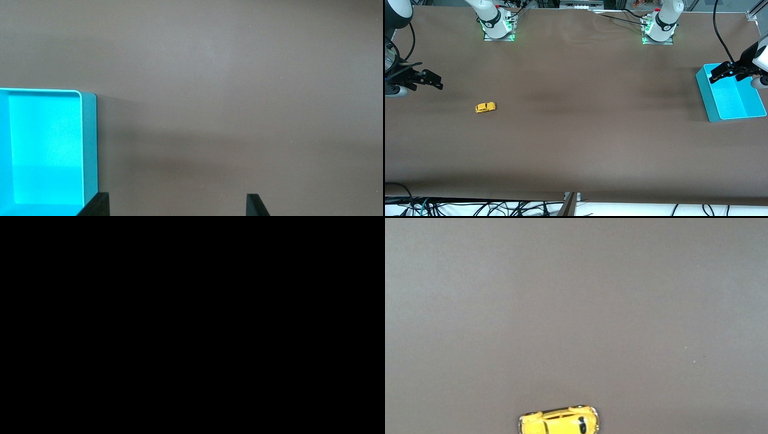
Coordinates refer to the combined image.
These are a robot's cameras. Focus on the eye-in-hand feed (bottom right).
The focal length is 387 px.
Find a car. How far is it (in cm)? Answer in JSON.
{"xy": [558, 426], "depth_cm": 51.8}
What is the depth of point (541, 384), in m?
0.546
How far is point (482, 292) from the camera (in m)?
0.531
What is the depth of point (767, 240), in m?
0.513
